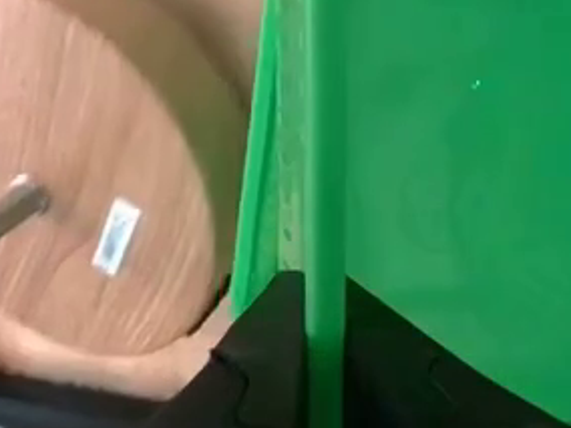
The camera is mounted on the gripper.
pixel (91, 276) / the green wall located at (491, 125) distance: 15.3 cm
measured depth of the green wall located at (491, 125): 17.8 cm
Euclidean distance pixel (479, 125) to pixel (133, 181): 11.0 cm
lens-to-pixel (129, 214) distance: 22.1 cm
distance camera to pixel (533, 240): 18.7 cm
more remote of pixel (411, 47) and pixel (91, 276): pixel (91, 276)
camera range to pixel (479, 125): 17.8 cm
pixel (133, 181) depth value: 21.4 cm
